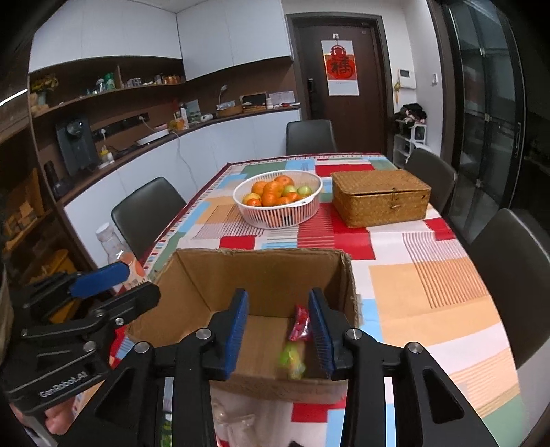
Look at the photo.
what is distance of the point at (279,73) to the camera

The point at (279,73) sits about 162.5 centimeters away.

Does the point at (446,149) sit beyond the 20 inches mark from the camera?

Yes.

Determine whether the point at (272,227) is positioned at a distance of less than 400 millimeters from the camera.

No.

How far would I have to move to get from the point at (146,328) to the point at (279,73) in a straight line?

Around 223.6 centimeters, point to point.

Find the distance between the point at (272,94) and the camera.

Somewhere near 174.3 centimeters.

